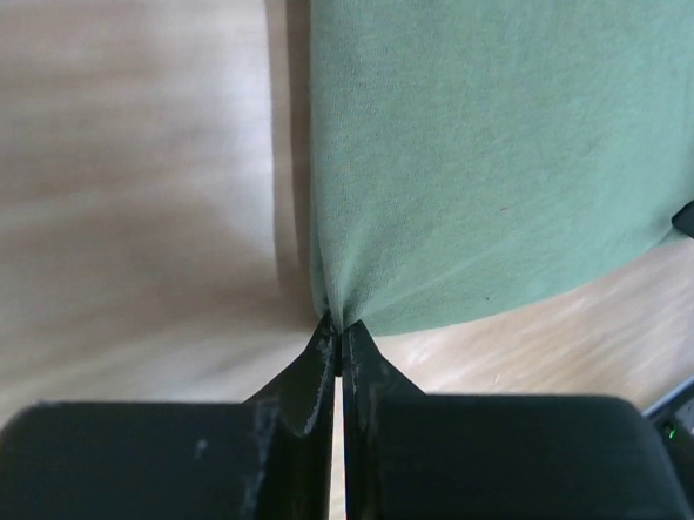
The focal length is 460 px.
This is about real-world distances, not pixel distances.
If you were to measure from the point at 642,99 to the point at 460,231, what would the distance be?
0.098 metres

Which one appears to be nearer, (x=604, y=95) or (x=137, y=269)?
(x=137, y=269)

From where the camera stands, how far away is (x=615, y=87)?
172mm

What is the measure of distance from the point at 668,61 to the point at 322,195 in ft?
0.513

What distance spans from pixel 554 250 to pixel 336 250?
0.359 feet

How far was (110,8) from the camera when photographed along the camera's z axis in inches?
3.54

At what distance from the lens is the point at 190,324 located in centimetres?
12.7

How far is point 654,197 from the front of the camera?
8.53 inches

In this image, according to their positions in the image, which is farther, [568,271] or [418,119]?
[568,271]

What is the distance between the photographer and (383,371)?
0.317ft

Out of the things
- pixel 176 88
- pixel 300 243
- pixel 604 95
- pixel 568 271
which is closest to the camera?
pixel 176 88

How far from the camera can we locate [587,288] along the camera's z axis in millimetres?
240

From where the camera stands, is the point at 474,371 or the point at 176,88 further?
the point at 474,371

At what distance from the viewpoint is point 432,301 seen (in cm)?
17.2

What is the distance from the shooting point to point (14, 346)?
0.346ft

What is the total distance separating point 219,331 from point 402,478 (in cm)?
10.9

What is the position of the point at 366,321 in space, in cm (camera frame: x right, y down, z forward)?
(0.7, 2.1, 15.7)

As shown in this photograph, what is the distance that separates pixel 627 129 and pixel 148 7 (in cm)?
18.0

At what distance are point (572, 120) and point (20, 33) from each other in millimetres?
165

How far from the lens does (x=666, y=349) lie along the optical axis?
13.69 inches

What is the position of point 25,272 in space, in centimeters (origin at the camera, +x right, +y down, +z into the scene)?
(-7.0, 0.3, 10.0)

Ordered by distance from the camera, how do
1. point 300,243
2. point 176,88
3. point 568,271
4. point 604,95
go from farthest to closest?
point 568,271 > point 604,95 > point 300,243 > point 176,88

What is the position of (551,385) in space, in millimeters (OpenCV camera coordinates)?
(120, 74, 266)
